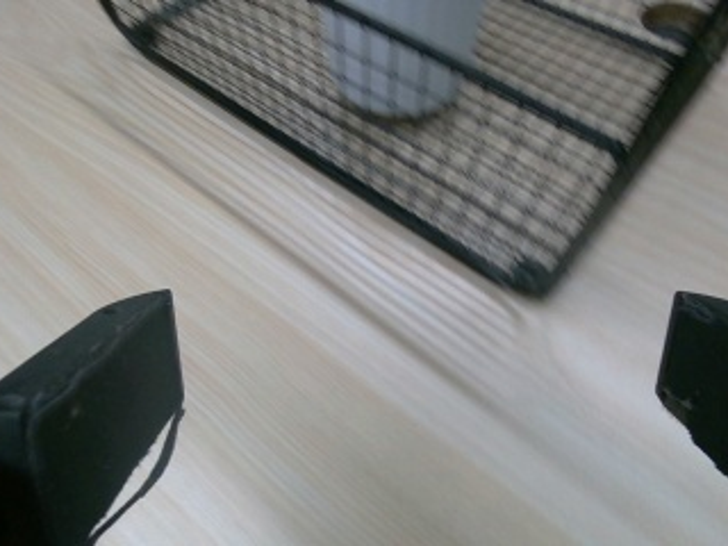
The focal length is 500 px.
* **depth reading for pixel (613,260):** 23.2 cm.
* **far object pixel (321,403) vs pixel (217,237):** Pixel (217,237).
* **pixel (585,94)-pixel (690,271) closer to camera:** Pixel (690,271).
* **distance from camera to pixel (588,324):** 21.6 cm.
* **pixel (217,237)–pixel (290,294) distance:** 5.1 cm.
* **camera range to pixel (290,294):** 23.0 cm.
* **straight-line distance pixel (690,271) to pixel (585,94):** 12.5 cm.
